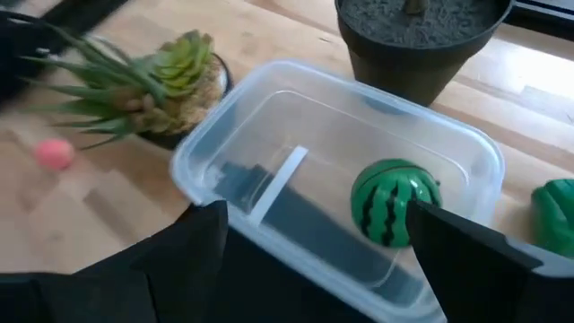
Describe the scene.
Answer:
A clear plastic container holding a green, dark-striped watermelon-like ball and a thin white strip sits on a light wooden surface. Around it are potted plants, a small pinkish round object and a green object at the right edge. Dark gripper fingers reach in from the bottom.
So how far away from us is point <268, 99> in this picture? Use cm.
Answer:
23.4
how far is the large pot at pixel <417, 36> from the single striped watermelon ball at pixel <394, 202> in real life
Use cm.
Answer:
12.5
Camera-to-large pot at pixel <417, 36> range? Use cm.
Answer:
21.2
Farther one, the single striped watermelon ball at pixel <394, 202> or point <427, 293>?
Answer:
single striped watermelon ball at pixel <394, 202>
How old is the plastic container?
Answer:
The photo can't show how old the container is.
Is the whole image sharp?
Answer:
No, the image is somewhat soft, and the left side is noticeably blurry.
